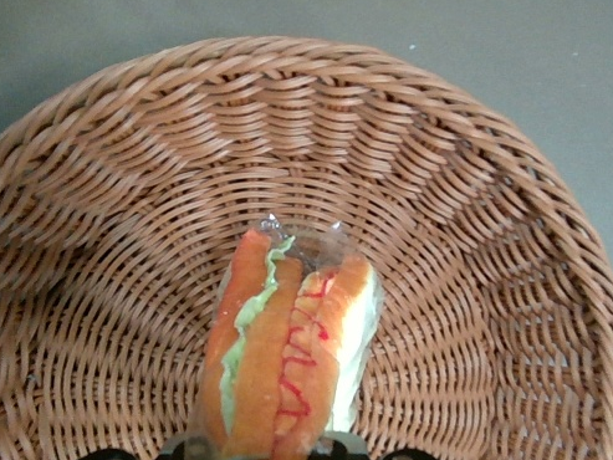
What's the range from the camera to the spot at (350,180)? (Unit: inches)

around 8.9 inches

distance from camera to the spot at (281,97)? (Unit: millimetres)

around 193 millimetres

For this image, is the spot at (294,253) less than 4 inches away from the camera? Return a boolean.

false

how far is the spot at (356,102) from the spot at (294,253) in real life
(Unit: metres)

around 0.072 metres

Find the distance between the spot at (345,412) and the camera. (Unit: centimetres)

around 12.7 centimetres

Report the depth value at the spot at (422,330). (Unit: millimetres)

around 225 millimetres

